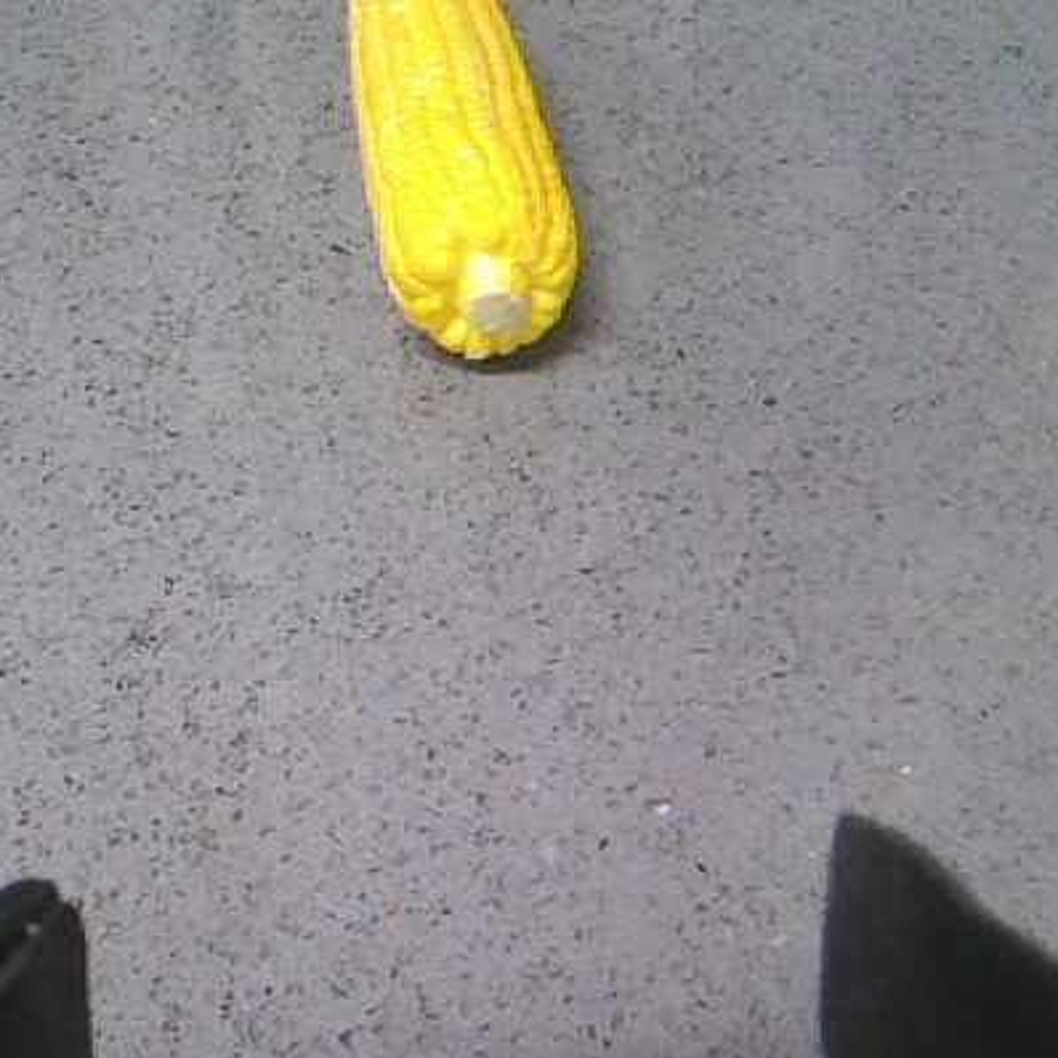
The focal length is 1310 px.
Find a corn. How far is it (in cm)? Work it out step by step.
Position in the image: (466, 192)
Opposite edges: (369, 190), (553, 149)
Span in pixels = sqrt((553 - 369)^2 + (190 - 149)^2) = 189 px
Real span: about 4.8 cm
Distance from the camera = focal length * real span / span in pixels = 1310 * 4.8 / 189 = 33.3 cm
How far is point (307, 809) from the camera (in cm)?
27.8
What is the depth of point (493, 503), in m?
0.323
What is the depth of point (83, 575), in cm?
31.0
